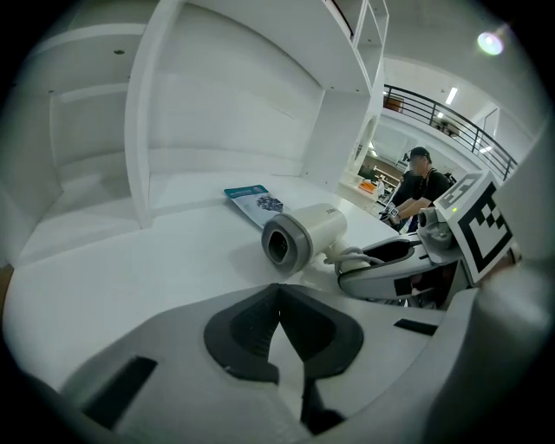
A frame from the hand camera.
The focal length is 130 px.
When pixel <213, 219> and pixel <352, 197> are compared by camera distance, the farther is pixel <352, 197>.
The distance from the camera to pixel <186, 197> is 8.8 inches.
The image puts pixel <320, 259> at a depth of 7.9 inches.
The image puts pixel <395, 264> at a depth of 3.7 inches.
